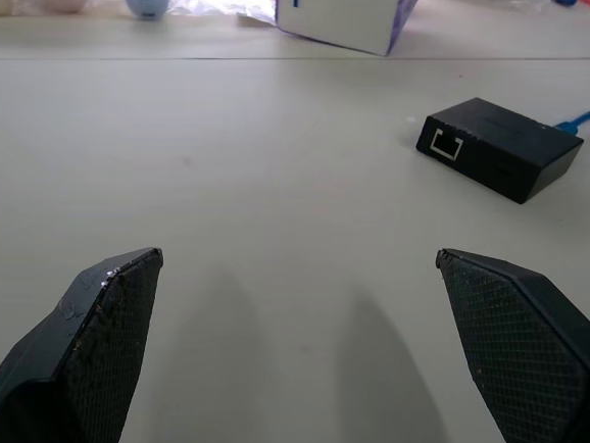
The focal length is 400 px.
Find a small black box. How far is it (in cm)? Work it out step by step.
Location: (513, 153)
Opposite edges: (427, 118), (561, 175)
Apparent size = √((561 − 427)² + (175 − 118)²) = 146 px
Real size ≈ 6.2 cm
Depth = focal length × real size ÷ apparent size = 400 × 6.2 ÷ 146 = 17.0 cm
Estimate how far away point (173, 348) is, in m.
0.097
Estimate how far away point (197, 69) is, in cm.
24.5
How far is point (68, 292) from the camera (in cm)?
7.0
